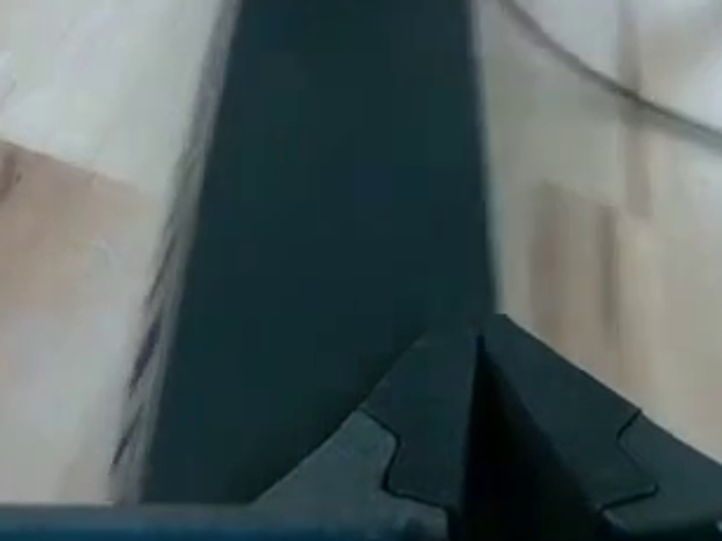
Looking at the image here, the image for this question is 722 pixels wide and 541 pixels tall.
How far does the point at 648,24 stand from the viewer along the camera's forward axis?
0.286m

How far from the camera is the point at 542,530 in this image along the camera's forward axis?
72 mm

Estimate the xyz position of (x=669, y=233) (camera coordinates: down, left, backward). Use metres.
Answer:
(-0.012, -0.095, -0.230)

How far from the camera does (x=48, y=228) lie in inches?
6.19

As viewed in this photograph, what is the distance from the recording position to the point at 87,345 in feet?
0.489

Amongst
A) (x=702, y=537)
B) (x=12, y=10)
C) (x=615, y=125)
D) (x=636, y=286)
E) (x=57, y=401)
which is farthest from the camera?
(x=615, y=125)

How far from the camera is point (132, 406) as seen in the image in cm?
14.5

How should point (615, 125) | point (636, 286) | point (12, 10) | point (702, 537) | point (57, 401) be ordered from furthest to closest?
point (615, 125)
point (636, 286)
point (12, 10)
point (57, 401)
point (702, 537)

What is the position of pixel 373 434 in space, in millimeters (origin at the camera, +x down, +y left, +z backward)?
(15, -1, -71)

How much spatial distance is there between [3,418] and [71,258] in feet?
0.111

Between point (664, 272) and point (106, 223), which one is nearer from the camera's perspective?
point (106, 223)

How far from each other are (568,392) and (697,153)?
207 millimetres

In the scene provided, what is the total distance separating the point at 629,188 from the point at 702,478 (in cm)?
18.5

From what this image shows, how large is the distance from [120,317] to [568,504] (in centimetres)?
11.2

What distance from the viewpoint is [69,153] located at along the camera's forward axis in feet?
0.551

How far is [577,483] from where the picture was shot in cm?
6.1

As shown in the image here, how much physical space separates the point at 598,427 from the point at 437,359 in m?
0.023

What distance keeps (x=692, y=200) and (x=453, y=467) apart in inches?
8.13

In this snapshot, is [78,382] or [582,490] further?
[78,382]

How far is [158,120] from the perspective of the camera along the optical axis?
0.180m

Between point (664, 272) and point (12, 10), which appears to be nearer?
point (12, 10)

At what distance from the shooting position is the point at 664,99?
0.263m

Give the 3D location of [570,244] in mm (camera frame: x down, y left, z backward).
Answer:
(-7, -59, -211)
